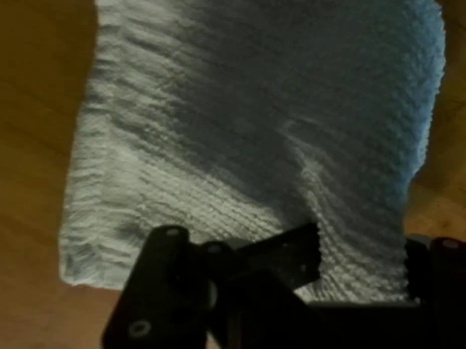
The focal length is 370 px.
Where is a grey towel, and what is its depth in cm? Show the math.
Location: (263, 86)
Edge pixels: (77, 126), (424, 147)
Span in the image = sqrt((424 - 77)^2 + (147 - 126)^2) = 348 px
Actual span: about 15.0 cm
Distance = focal length * actual span / span in the image = 370 * 15.0 / 348 = 15.9 cm
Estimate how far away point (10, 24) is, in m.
0.167
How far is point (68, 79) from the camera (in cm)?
17.5
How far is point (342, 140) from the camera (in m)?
0.142
